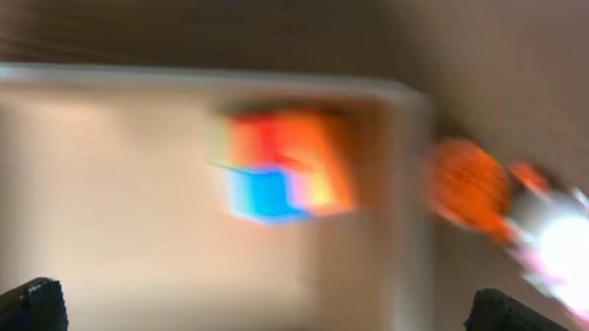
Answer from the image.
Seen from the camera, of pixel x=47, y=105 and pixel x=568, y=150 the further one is pixel x=568, y=150.
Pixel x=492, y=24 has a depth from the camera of 31.8 centimeters.
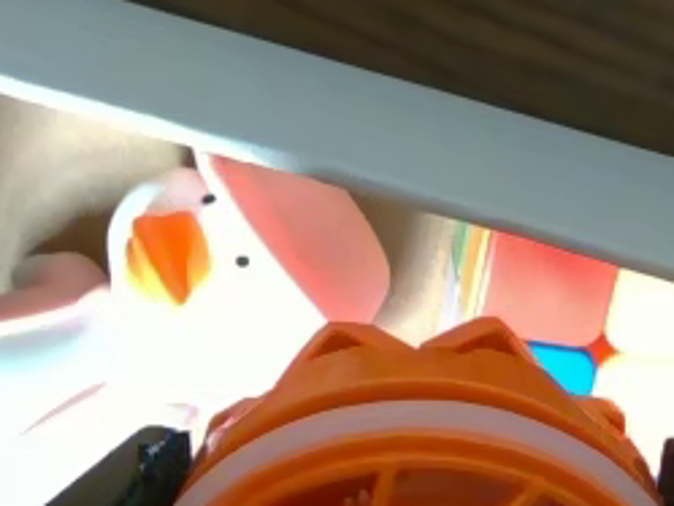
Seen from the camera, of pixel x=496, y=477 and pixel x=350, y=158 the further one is pixel x=350, y=158.
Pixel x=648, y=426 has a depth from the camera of 16.7 centimeters.
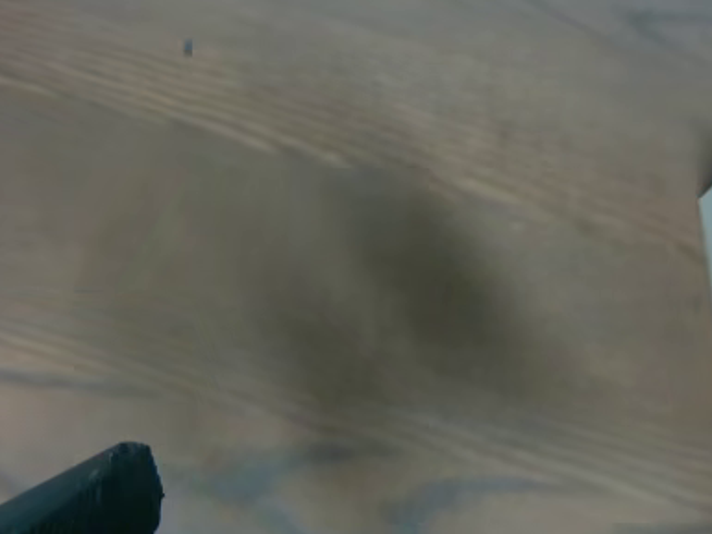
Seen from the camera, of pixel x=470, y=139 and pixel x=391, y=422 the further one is pixel x=470, y=139.
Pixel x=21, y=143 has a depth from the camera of 42.5 centimeters.
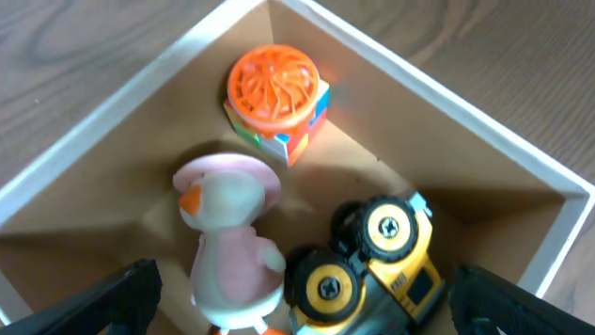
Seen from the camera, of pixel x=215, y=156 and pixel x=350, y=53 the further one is pixel x=215, y=156.
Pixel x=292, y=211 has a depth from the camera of 21.9 centimeters.
